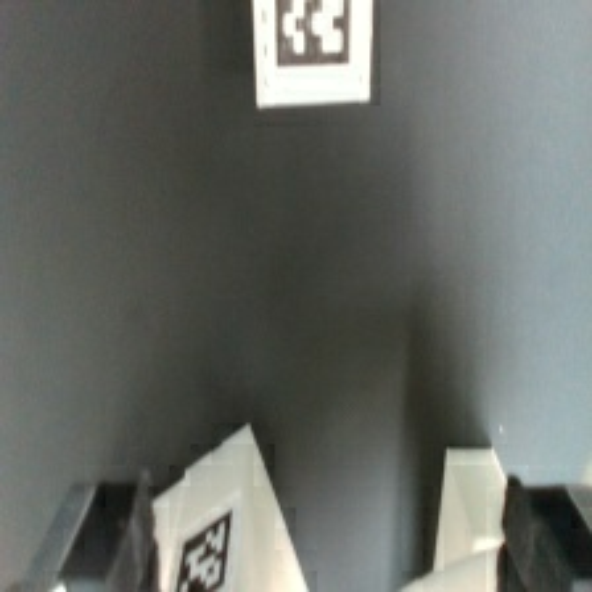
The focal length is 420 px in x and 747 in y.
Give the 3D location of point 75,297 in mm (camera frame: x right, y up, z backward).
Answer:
(-84, -1, -157)

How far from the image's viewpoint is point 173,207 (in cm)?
15.0

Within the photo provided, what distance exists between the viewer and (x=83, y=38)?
0.136 m

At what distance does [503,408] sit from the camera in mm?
175

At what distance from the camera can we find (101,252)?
0.503 ft

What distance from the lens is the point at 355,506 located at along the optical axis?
185 mm

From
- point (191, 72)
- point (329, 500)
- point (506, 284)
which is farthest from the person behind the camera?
point (329, 500)

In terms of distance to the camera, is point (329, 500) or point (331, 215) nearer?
point (331, 215)

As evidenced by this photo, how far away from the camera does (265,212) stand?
152mm

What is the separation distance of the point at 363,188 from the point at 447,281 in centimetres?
4.0

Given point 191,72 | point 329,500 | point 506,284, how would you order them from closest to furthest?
point 191,72
point 506,284
point 329,500

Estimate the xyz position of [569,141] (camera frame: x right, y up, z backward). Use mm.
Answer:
(96, 30, -149)

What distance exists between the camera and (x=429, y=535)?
0.190 meters

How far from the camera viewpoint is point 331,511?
7.28 inches

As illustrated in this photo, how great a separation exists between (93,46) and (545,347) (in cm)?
17.9

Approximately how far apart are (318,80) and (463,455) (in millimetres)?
117

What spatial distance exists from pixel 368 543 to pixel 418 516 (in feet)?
0.077

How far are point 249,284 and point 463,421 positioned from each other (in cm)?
9.6

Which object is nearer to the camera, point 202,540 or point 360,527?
point 202,540

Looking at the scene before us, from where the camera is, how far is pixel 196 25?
136 mm

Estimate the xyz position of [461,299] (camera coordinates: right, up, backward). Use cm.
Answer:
(6.3, -0.2, -16.3)

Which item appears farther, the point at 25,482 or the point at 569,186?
the point at 25,482
